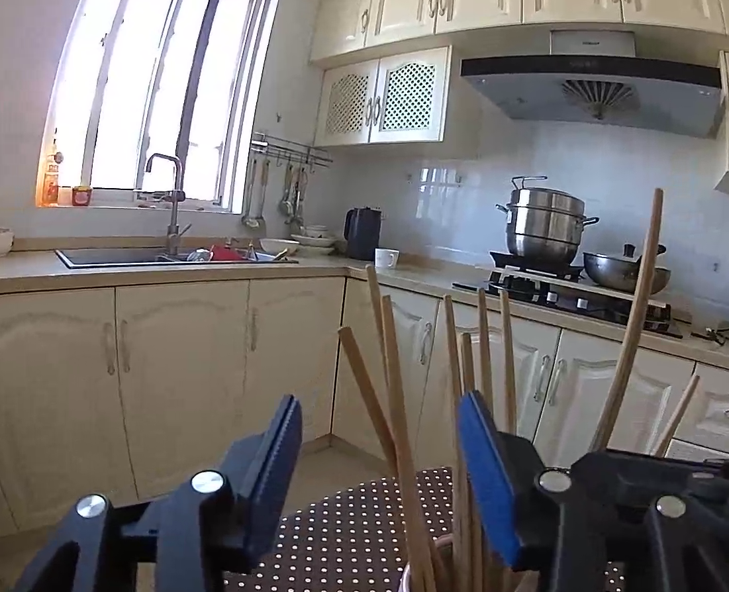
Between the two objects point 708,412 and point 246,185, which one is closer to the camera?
point 708,412

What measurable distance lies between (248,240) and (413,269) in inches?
30.34

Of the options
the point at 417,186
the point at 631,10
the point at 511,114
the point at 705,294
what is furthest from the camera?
the point at 417,186

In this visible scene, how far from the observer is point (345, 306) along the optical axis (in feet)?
5.236

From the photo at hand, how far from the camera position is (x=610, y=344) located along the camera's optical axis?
3.231 ft

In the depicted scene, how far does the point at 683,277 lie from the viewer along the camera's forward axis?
128.2 cm

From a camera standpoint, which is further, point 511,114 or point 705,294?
point 511,114

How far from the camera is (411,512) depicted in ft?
0.513

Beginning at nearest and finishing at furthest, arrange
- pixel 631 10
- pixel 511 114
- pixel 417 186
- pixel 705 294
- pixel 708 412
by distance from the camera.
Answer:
1. pixel 708 412
2. pixel 631 10
3. pixel 705 294
4. pixel 511 114
5. pixel 417 186

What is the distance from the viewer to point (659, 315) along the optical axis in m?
1.092

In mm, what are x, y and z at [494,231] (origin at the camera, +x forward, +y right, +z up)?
(1841, 612, 306)

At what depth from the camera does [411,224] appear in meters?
2.144

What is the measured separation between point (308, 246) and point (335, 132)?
629 mm

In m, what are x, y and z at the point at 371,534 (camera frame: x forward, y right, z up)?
(0.314, 0.005, -0.208)

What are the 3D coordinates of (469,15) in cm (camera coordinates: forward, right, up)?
(133.8, 41.6, 114.4)

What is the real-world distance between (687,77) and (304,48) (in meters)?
1.827

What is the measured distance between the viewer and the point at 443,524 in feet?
1.100

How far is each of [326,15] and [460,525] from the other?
7.812ft

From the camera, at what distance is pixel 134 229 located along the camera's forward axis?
4.775ft

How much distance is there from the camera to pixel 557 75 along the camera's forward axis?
1.129 m

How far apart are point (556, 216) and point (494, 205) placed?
0.563 metres

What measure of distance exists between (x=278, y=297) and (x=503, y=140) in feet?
4.204
